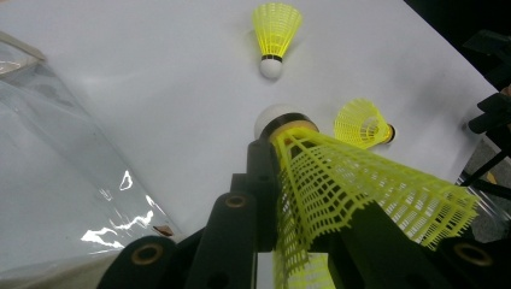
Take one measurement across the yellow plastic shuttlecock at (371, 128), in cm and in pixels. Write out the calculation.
Real size: about 7.2 cm
Edges: (339, 112), (391, 139)
Size in pixels = sqrt((391 - 339)^2 + (139 - 112)^2) = 59 px
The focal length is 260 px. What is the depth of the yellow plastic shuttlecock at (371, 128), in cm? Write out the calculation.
Distance from the camera = focal length * real size / size in pixels = 260 * 7.2 / 59 = 31.7 cm
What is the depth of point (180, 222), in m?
0.242
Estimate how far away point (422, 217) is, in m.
0.086
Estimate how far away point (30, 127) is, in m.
0.235
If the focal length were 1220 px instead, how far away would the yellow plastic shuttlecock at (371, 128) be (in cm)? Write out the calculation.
Distance from the camera = focal length * real size / size in pixels = 1220 * 7.2 / 59 = 148.9 cm
